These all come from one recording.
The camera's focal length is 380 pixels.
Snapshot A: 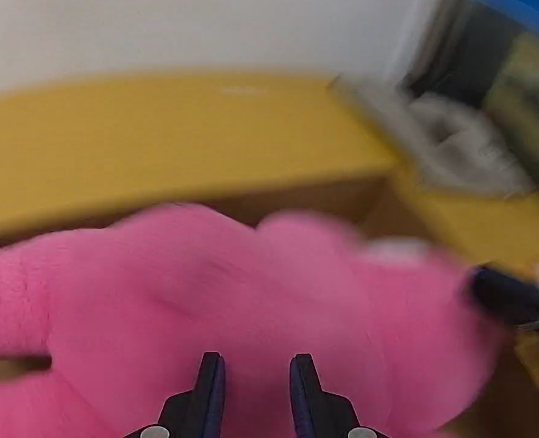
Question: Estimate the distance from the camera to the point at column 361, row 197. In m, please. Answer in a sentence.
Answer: I'd estimate 0.347 meters.

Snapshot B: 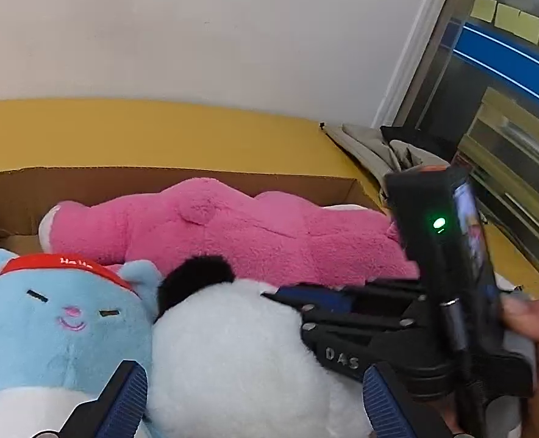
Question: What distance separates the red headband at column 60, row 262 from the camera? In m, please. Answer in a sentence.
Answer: It's 0.176 meters away.

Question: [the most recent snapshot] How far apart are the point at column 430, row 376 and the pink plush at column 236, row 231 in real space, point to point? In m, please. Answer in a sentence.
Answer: I get 0.172 meters.

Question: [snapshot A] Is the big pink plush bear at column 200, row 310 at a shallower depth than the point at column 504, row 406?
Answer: Yes

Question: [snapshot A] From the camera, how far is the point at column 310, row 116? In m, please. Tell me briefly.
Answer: Close to 0.646 meters.

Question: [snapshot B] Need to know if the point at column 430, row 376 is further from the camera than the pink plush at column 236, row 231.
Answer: No

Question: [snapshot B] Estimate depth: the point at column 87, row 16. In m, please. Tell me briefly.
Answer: Looks like 0.596 meters.

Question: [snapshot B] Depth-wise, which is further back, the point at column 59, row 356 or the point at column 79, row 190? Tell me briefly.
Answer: The point at column 79, row 190, I'd say.

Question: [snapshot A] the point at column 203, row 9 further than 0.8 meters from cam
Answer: No

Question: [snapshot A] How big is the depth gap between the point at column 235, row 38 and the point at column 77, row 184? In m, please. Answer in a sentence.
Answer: It's 0.263 meters deeper.

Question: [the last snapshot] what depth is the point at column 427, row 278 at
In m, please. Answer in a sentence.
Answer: The depth is 0.138 meters.

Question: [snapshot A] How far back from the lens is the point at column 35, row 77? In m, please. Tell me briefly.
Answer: Roughly 0.525 meters from the viewpoint.

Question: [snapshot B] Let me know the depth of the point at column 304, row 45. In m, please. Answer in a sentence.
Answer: The camera is 0.833 meters from the point at column 304, row 45.

